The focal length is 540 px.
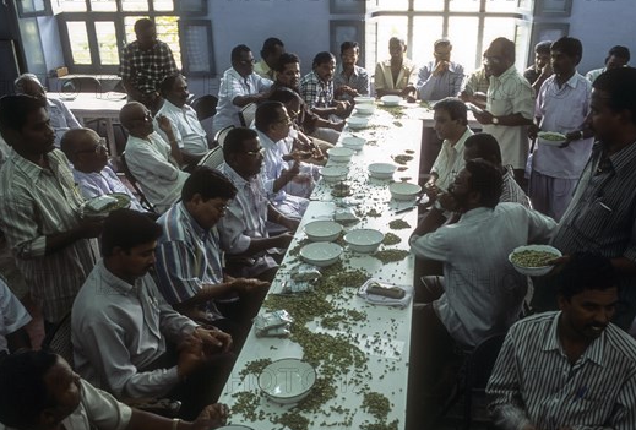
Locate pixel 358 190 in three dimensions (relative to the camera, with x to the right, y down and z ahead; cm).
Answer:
(31, -19, 419)

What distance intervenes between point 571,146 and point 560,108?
357 millimetres

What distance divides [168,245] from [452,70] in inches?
194

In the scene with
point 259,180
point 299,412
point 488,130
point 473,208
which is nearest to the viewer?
point 299,412

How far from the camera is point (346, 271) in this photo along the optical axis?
302 centimetres

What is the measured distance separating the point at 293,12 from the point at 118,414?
6.83 meters

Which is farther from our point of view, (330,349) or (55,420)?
(330,349)

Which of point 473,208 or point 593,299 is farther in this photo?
point 473,208

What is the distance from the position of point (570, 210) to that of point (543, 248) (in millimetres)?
382

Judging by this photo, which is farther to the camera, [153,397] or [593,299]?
[153,397]

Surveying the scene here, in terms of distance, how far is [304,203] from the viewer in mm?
4737

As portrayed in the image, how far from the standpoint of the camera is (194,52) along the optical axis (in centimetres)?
813

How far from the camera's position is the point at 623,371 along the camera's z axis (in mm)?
2000

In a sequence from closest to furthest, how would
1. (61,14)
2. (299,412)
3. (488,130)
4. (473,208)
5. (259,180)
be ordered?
(299,412) → (473,208) → (259,180) → (488,130) → (61,14)

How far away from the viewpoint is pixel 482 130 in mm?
5872

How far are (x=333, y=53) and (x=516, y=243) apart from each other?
567 cm

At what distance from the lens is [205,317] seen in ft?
10.1

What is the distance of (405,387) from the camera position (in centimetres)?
219

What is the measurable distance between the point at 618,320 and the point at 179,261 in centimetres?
229

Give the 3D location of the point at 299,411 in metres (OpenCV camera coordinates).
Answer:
(-0.07, 0.75, 2.08)

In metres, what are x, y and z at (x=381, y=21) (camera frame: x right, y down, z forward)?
(0.94, -2.87, 8.09)

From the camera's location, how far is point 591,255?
2058mm

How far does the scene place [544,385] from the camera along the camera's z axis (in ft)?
6.99
